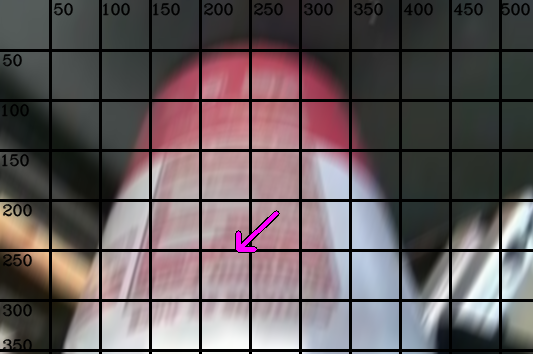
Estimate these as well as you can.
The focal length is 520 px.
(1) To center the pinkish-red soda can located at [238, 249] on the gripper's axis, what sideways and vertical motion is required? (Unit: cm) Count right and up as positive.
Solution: (-0.6, +3.0)
